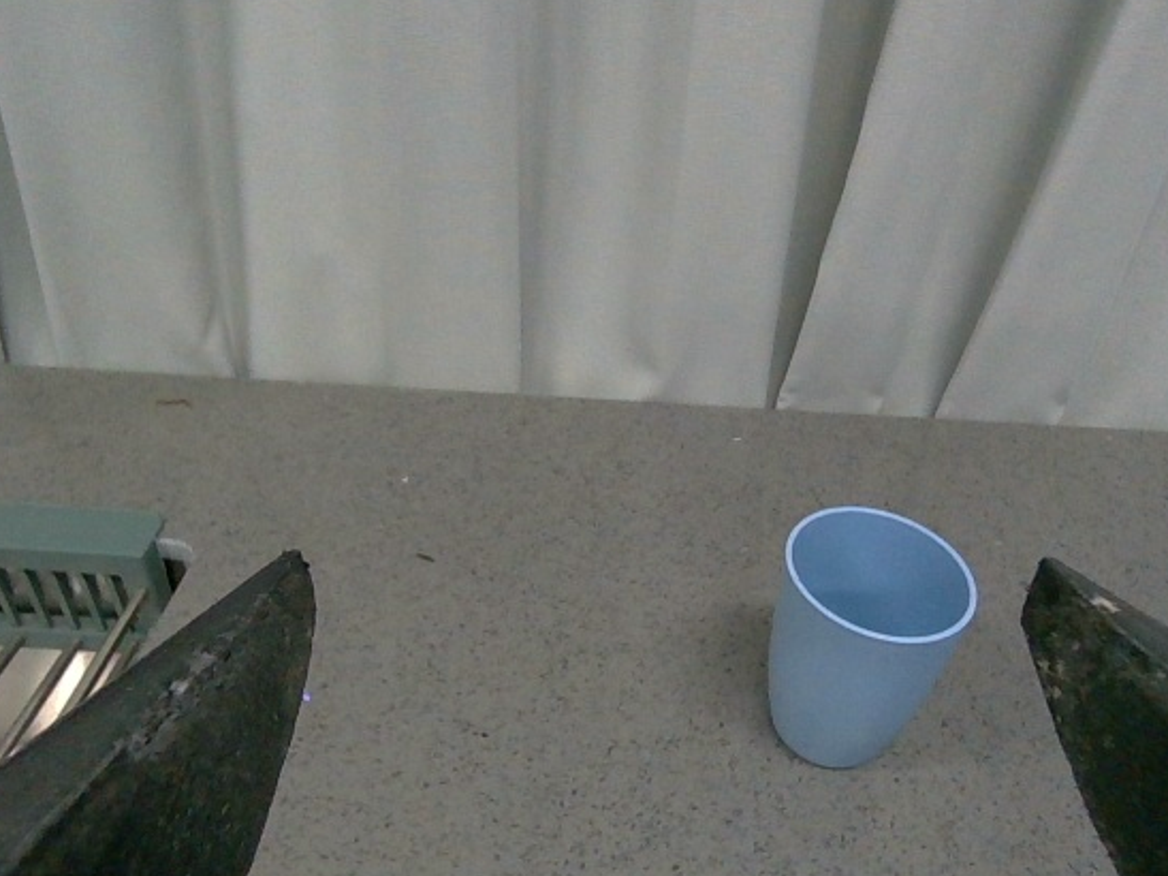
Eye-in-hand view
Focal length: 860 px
How about the blue cup at pixel (x=865, y=635), does it exceed 0.1 m across?
A) Yes
B) No

B

Estimate the actual length of the blue cup at pixel (x=865, y=635).
A) 0.17 m
B) 0.12 m

B

If you measured from the camera, would the blue cup at pixel (x=865, y=635) or the pale green slatted rack at pixel (x=22, y=571) be closer?
A) the pale green slatted rack
B) the blue cup

B

